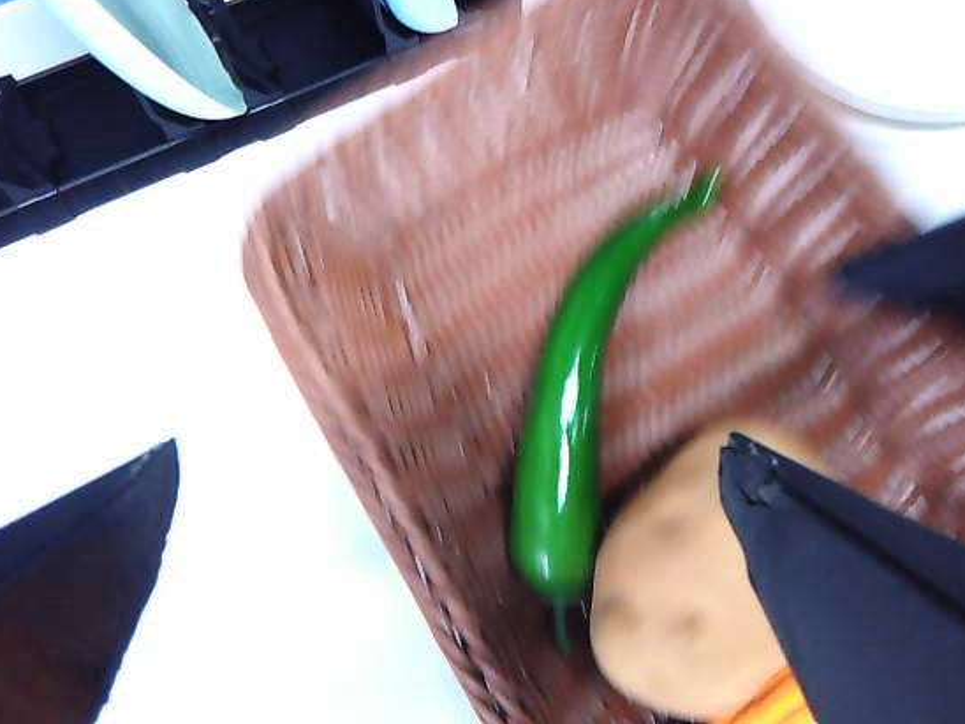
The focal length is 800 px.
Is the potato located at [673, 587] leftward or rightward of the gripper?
Looks like right.
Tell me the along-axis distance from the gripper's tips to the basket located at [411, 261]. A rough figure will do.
Estimated 0.24 m.
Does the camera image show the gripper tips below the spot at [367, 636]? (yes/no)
No.
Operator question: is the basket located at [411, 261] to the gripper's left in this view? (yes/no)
Yes.
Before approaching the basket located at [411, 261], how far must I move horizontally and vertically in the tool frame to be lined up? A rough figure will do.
Go 0.02 m left and 0.04 m down.
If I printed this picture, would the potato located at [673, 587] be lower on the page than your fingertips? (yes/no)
Yes.
